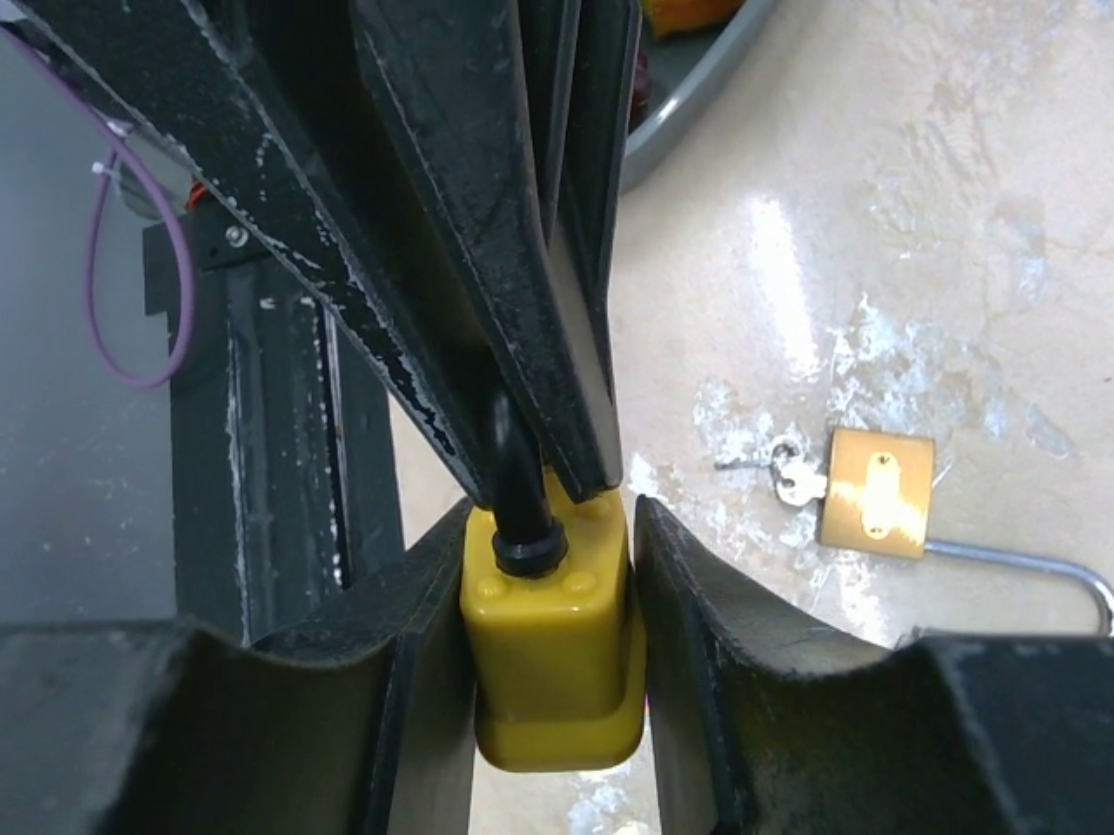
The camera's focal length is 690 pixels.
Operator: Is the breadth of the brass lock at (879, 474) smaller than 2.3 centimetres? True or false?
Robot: false
